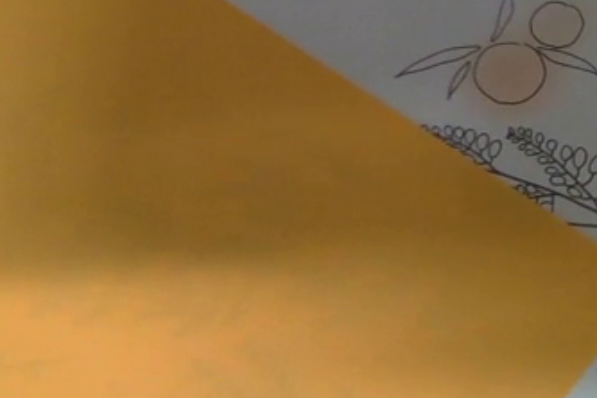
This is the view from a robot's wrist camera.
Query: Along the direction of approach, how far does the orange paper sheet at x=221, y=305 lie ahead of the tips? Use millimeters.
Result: About 30 mm.
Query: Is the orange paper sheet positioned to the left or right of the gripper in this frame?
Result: Left.
